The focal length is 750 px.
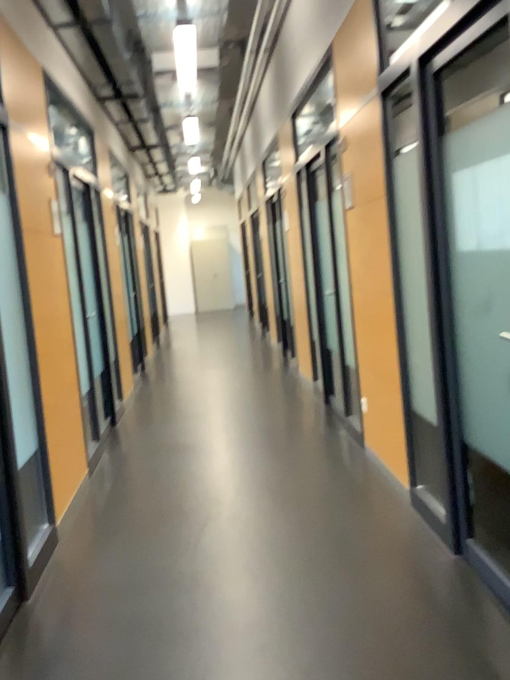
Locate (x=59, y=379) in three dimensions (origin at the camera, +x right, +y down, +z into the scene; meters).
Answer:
(-1.07, 0.21, 4.06)

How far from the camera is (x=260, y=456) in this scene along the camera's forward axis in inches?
194

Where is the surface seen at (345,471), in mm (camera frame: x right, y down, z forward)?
(536, 779, 4504)

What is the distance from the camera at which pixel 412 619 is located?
106 inches

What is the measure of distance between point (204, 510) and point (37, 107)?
8.09ft

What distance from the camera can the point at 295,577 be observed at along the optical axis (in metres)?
3.11

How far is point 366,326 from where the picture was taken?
14.4ft

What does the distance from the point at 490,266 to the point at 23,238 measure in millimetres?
2279

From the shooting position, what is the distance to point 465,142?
2666 mm

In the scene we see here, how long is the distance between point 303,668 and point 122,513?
73.7 inches

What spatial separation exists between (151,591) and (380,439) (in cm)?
181

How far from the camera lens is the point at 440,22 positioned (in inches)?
104

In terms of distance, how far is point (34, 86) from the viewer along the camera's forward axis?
426 cm

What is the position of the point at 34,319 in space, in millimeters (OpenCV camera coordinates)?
(-1119, -105, 3766)

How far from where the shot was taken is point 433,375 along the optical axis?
3.27m

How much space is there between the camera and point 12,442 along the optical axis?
3.26 meters

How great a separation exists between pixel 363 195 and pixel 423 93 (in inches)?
49.1

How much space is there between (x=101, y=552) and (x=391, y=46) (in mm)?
2972
